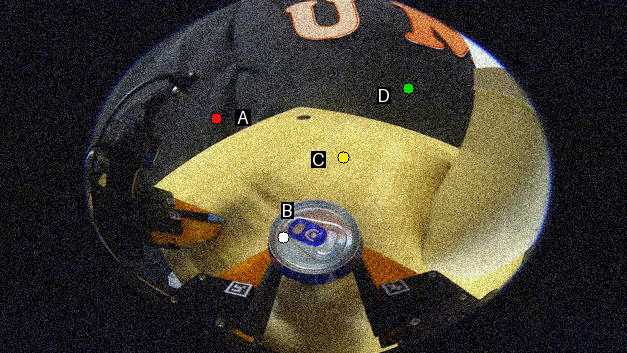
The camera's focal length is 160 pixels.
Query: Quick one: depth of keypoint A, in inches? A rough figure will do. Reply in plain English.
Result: 19 inches, roughly.
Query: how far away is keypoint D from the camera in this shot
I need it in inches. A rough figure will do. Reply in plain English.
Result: Looks like 12 inches.
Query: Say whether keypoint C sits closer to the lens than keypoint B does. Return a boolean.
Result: False
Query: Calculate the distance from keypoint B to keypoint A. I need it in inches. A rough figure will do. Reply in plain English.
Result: Looks like 24 inches.
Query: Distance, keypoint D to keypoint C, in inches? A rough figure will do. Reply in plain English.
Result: My estimate is 13 inches.
